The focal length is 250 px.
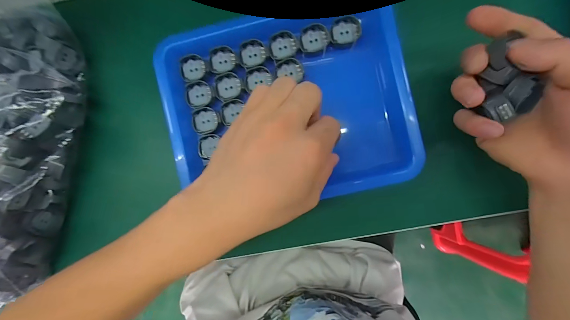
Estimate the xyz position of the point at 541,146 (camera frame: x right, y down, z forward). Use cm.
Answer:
(18.6, -1.0, 18.5)

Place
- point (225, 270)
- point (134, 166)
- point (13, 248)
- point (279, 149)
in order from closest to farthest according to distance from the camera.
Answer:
1. point (279, 149)
2. point (13, 248)
3. point (134, 166)
4. point (225, 270)

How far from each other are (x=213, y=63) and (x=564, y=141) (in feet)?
0.921

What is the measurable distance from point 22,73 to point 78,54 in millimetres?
54

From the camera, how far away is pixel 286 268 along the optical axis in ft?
1.172

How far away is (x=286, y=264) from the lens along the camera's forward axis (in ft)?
1.181

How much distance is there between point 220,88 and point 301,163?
134mm

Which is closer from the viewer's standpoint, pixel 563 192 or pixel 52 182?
pixel 563 192

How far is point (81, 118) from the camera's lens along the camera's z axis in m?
0.249

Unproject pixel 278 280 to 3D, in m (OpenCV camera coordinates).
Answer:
(-0.009, 0.166, 0.350)

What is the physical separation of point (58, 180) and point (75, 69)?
0.113 m

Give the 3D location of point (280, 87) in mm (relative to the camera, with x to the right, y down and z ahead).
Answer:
(-3, -53, 187)

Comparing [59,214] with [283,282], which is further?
[283,282]

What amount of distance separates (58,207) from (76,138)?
0.237 feet

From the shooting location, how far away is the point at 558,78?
0.545 ft

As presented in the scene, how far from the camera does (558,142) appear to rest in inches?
6.91

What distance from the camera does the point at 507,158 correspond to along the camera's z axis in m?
0.203

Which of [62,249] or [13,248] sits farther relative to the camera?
[62,249]

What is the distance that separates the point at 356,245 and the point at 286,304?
0.585ft

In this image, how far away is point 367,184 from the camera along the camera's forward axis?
0.235 meters

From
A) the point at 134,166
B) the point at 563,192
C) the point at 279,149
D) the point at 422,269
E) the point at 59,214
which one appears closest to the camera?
the point at 279,149

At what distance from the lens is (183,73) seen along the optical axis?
9.78 inches

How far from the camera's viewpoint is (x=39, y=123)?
0.224 m
